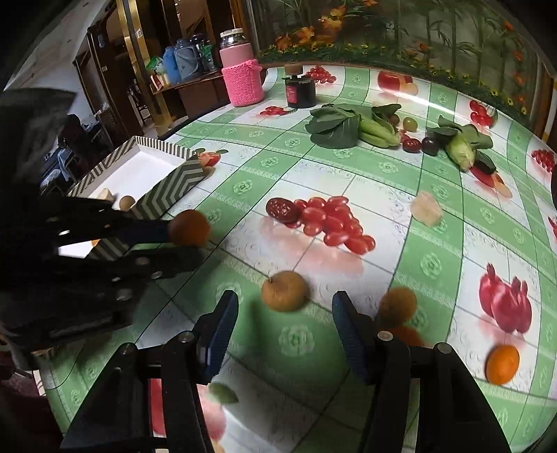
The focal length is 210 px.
### distance camera the tablecloth near (348, 167)
In cm, please. Digits only.
21.8

### distance the tablecloth near (348, 167) and the point at (171, 140)
In cm, please. Digits only.
33.1

### The point at (109, 258) closer than the point at (171, 140)?
Yes.

### The point at (264, 303) — depth (cm)? Digits only.
14.1

### What's the range from the camera to the point at (293, 226) (cm)? Digits only.
17.8

### How far is the point at (459, 267) located from the point at (422, 142) (cm)? Digits only.
18.5

### Is the point at (459, 267) nearer to the camera than the point at (422, 142), or the other way round?
point at (459, 267)

### How far from the camera would you say the point at (254, 240) is (cm)? Digits only.
17.4

